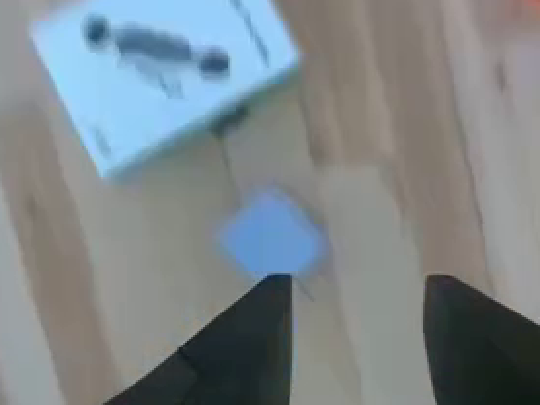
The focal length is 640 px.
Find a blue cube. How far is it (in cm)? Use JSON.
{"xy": [271, 236], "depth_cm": 31.4}
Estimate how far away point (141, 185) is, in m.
0.347
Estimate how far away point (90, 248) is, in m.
0.357
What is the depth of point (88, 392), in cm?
37.1
